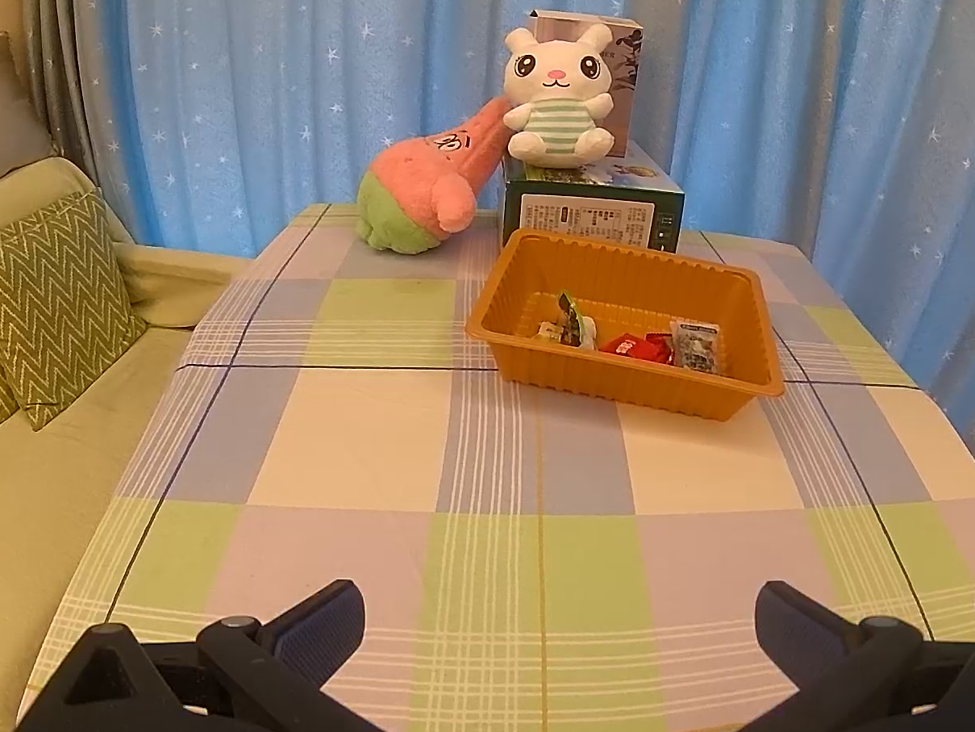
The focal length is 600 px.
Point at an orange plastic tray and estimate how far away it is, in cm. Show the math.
Location: (761, 332)
Edge pixels: (479, 296), (775, 353)
Apparent size = √((775 − 479)² + (353 − 296)²) = 301 px
Actual size ≈ 27.3 cm
Distance = focal length × actual size ÷ apparent size = 600 × 27.3 ÷ 301 = 54.4 cm
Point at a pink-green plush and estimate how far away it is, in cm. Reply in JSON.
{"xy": [423, 186], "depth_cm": 66.3}
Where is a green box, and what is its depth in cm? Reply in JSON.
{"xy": [592, 215], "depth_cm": 64.8}
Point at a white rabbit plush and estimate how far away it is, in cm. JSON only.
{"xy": [560, 94], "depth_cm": 59.2}
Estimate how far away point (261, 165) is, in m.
1.06
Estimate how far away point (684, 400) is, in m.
0.52
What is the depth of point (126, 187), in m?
1.09
